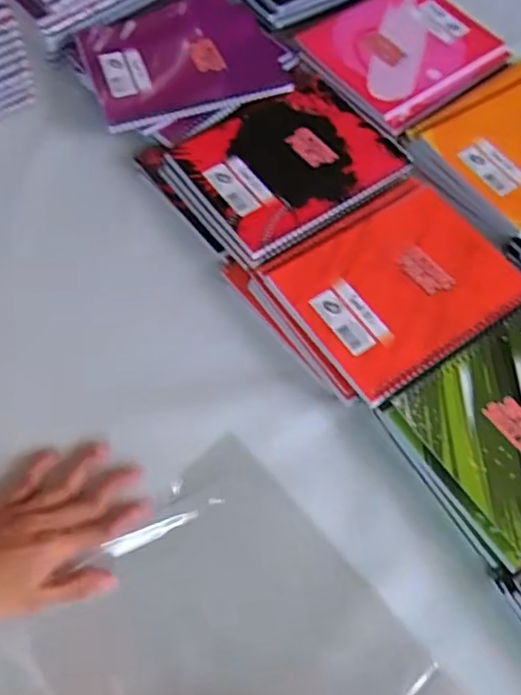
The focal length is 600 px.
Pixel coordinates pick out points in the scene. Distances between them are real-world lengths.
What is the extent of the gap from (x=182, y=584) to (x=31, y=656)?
0.372 ft

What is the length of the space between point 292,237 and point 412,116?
219 mm

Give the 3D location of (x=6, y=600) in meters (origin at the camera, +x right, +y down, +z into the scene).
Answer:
(-0.170, 0.170, 0.398)

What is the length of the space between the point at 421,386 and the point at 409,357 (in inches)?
1.07

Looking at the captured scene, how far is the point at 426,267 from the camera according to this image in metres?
0.56

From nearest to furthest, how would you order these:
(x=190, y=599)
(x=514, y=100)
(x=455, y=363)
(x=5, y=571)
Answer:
(x=5, y=571)
(x=190, y=599)
(x=455, y=363)
(x=514, y=100)

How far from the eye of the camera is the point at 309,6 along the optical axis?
0.73m

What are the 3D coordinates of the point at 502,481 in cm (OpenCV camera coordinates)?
(18.7, 10.4, 47.1)

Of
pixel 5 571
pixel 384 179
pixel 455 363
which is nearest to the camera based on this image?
pixel 5 571

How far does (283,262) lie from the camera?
0.55 meters

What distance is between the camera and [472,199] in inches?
23.89

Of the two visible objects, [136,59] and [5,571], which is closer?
[5,571]

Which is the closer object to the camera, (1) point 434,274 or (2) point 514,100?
(1) point 434,274

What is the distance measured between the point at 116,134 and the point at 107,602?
45.0 cm

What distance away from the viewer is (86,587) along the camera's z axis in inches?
16.75

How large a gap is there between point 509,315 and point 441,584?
0.785 ft

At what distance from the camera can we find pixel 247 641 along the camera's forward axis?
0.43 metres

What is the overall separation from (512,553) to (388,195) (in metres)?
0.34

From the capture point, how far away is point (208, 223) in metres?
0.58

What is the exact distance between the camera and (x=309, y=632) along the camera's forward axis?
0.43 meters

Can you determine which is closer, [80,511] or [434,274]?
[80,511]

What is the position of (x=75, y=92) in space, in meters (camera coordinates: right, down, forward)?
(-0.199, -0.275, 0.642)

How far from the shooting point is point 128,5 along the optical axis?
2.306 feet
